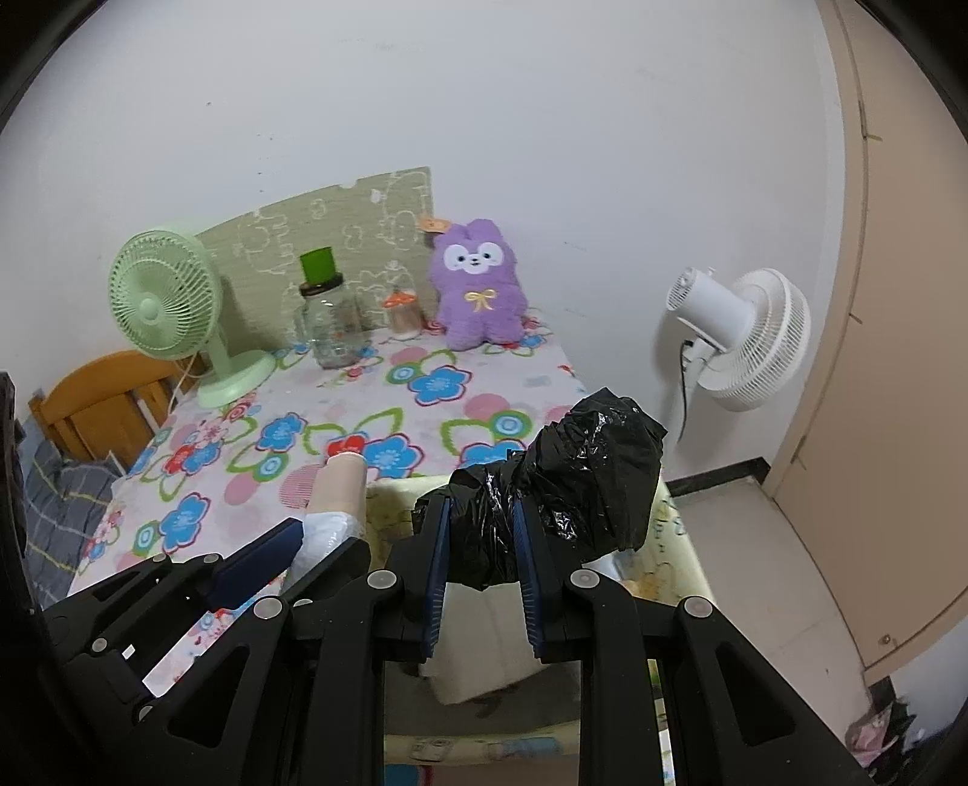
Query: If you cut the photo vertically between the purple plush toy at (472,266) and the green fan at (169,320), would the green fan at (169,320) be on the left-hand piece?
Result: yes
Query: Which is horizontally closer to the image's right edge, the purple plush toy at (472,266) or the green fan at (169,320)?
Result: the purple plush toy
